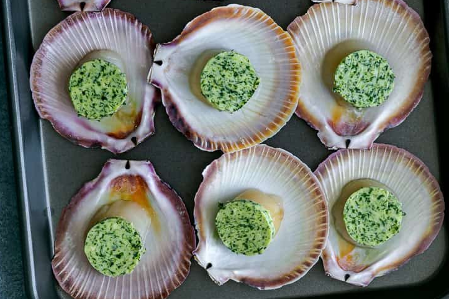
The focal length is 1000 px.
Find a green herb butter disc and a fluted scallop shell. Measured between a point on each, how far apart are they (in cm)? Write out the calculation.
Green herb butter disc: pixel (228, 81), depth ≈ 53.8 cm
Fluted scallop shell: pixel (349, 36), depth ≈ 56.1 cm
Difference in the image plane ≈ 7.2 cm
Depth difference = 56.1 - 53.8 = 2.3 cm
Straight-line distance = √(difference in the image plane² + depth difference²) = √(7.2² + 2.3²) = 7.6 cm
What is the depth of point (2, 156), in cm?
57.0
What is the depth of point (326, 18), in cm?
55.8
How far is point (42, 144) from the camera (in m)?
0.558
